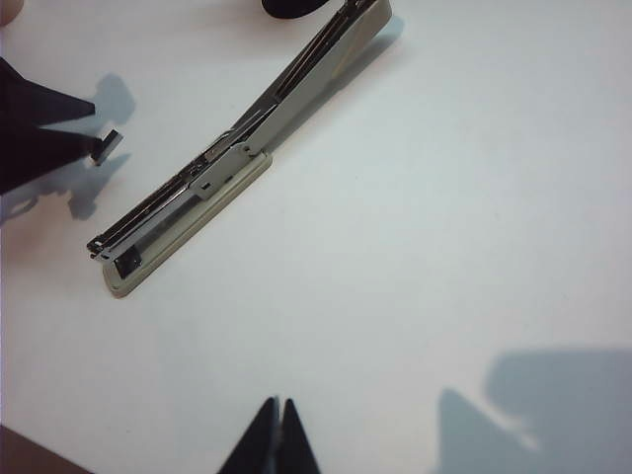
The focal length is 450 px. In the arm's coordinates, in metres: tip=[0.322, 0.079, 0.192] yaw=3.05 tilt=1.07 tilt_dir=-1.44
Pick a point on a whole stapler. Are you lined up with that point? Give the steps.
Whole stapler: at (139, 242)
Where the gripper would land, going straight down: (427, 446)
Gap right in the picture ≈ -0.203 m
Gap up in the picture ≈ 0.139 m
Picture right, in the arm's axes = (cos(yaw), sin(yaw)) = (cos(3.05), sin(3.05)) = (-0.996, 0.091)
Picture up, in the arm's axes = (-sin(yaw), cos(yaw)) = (-0.091, -0.996)
Move = gap right · picture right + gap up · picture up = -0.203 · (-0.996, 0.091) + 0.139 · (-0.091, -0.996) = (0.190, -0.157) m
Target = tip + move = (0.322, 0.079) + (0.190, -0.157) = (0.512, -0.078) m
Distance to move = √(0.190² + (-0.157)²) = 0.246 m
Lined up (within 0.02 m)? 0.246 ≥ 0.02, so no
